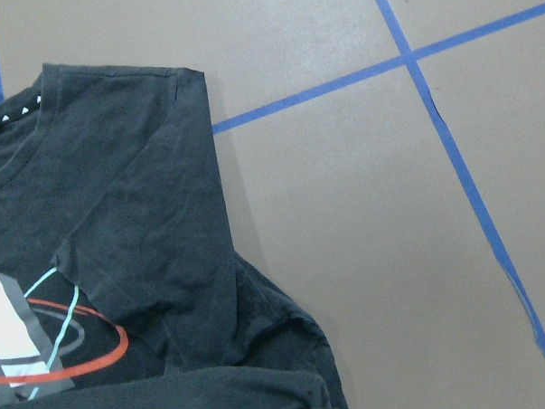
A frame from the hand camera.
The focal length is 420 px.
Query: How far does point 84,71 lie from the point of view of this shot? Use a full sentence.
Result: Measured from the camera, point 84,71 is 415 millimetres away.
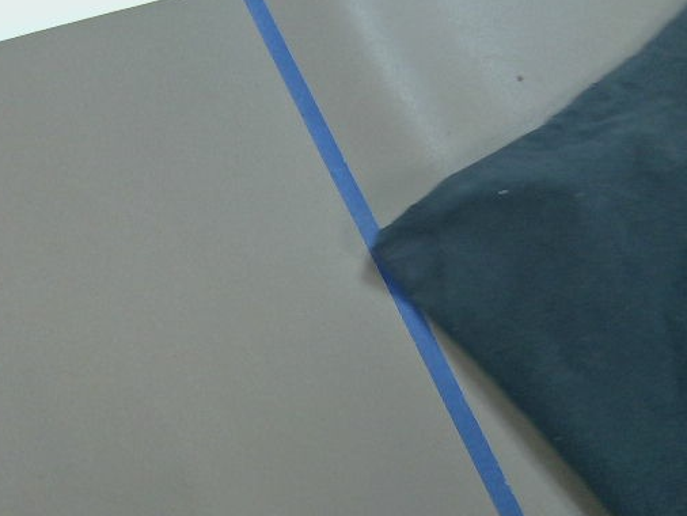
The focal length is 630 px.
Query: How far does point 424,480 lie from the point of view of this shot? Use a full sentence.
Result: Measured from the camera, point 424,480 is 273 millimetres away.
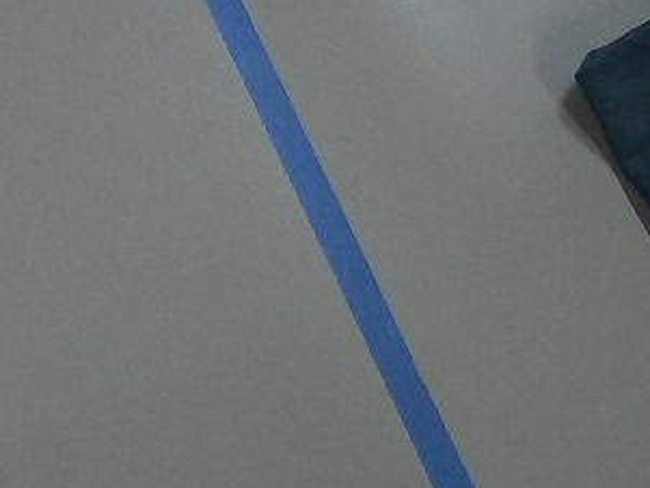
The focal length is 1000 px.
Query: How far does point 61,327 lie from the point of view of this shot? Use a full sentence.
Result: Measured from the camera, point 61,327 is 259 millimetres away.
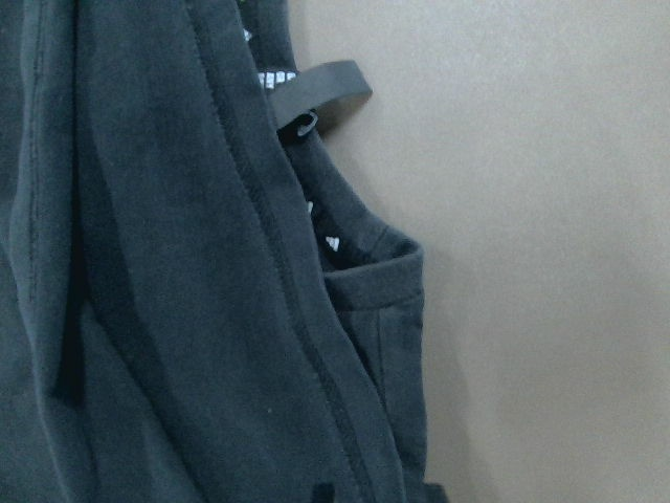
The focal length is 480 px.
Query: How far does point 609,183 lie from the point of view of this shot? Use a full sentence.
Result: Measured from the camera, point 609,183 is 179 millimetres away.
